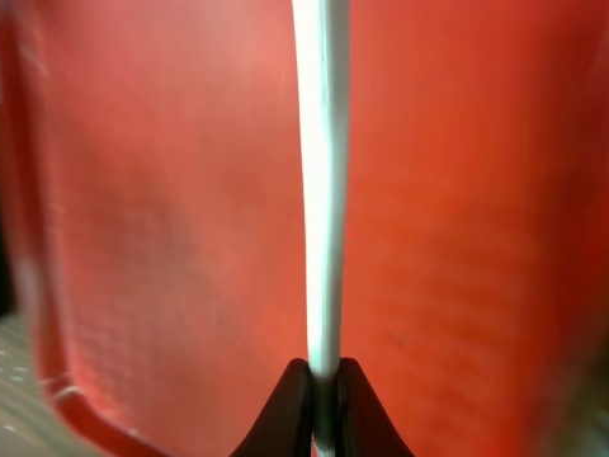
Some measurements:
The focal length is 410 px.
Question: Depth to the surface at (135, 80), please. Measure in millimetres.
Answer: 207 millimetres

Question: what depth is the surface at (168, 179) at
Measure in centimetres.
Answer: 21.7 centimetres

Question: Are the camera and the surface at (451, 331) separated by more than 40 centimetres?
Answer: no

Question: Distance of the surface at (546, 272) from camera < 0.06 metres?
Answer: no

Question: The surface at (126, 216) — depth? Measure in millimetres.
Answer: 238 millimetres

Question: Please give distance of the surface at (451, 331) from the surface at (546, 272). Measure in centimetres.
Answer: 4.7 centimetres

